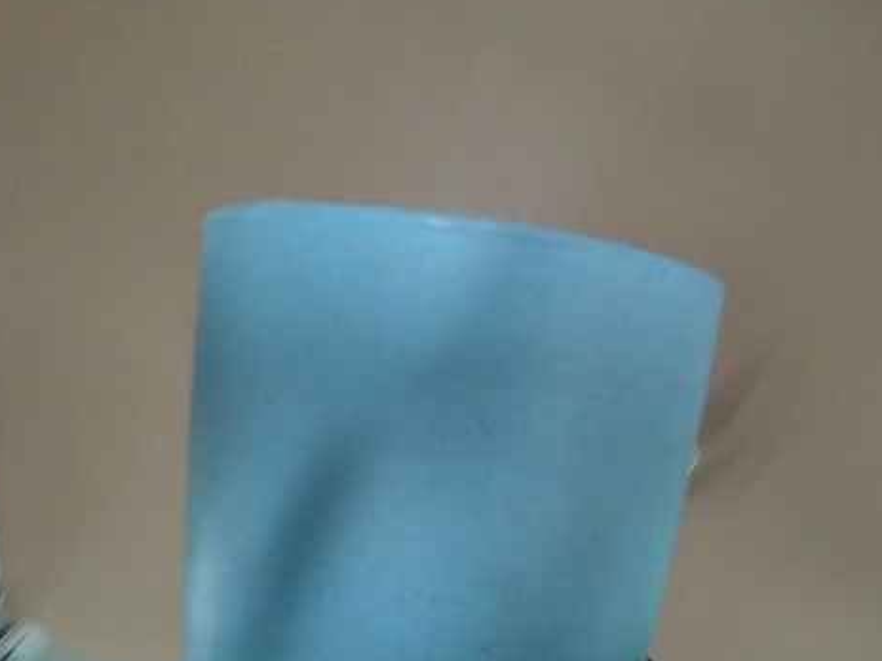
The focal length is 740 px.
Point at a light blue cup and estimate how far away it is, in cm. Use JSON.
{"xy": [447, 413], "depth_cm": 8.4}
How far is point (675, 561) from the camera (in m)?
0.62
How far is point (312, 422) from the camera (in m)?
0.09
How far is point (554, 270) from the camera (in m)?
0.08
